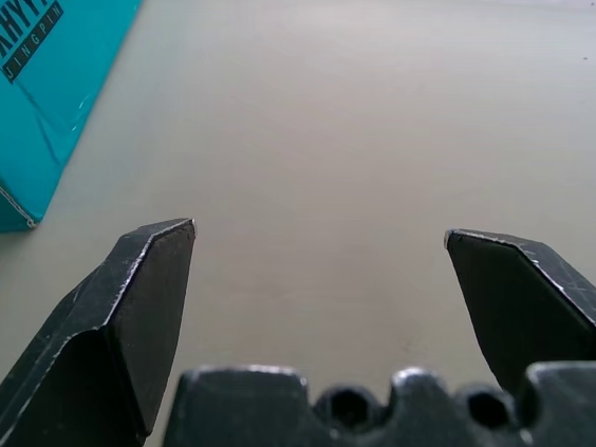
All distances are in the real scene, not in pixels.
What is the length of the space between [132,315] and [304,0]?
0.250 metres

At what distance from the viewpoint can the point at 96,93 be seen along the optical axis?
0.201 meters

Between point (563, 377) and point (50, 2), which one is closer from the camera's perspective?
point (563, 377)

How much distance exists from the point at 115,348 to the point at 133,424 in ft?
0.051

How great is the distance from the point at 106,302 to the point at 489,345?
72 mm

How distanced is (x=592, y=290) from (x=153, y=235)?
2.91 inches

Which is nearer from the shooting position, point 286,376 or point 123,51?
point 286,376

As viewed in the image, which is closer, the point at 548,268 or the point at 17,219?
the point at 548,268

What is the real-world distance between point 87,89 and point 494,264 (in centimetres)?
18.9

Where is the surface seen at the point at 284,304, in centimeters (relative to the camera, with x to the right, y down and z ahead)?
(-0.3, 2.1, 10.8)

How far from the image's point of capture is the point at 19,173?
146mm

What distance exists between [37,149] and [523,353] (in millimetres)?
169

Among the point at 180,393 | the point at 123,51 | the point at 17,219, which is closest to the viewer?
the point at 180,393

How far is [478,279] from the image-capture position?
0.290ft

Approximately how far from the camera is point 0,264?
0.469ft

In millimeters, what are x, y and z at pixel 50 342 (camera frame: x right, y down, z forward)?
(-33, 16, 55)

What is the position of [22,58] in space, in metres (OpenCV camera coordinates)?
(-0.102, -0.061, 0.150)

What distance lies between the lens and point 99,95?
20.4cm

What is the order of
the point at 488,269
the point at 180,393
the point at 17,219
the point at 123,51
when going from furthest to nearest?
the point at 123,51, the point at 17,219, the point at 488,269, the point at 180,393

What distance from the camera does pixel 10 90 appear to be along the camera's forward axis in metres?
0.142

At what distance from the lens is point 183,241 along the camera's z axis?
0.090 m

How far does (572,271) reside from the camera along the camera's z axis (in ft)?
0.227

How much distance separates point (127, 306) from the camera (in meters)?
0.062
